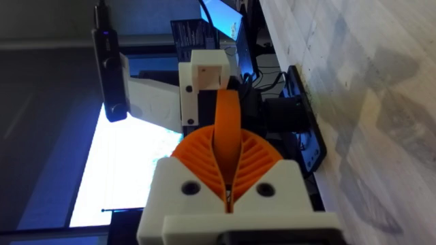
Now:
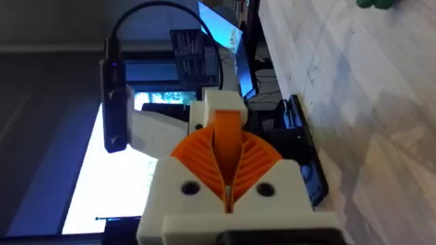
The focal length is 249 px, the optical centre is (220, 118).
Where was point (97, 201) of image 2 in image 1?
[103, 194]
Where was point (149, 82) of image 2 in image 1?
hidden
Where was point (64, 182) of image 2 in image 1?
[70, 175]
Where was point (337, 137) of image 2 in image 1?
[335, 97]
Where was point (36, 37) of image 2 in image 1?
[38, 34]
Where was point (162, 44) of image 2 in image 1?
[163, 38]
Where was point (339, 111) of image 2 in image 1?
[336, 70]
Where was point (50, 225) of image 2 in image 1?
[57, 218]
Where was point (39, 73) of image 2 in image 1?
[42, 69]
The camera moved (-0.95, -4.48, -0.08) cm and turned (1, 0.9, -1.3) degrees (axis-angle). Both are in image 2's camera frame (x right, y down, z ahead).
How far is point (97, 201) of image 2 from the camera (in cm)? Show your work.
In image 1: (103, 194)
Lens distortion: small
Without the rotation = (103, 194) rotated by (-1, -0.9, 1.3) degrees = (96, 197)
Shift in y = 197 - 201 = -4 px, too small to triangulate
Depth by eye: about 228.9 cm
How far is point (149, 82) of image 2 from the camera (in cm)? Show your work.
In image 1: hidden, so can't triangulate
Depth by eye: about 370.3 cm
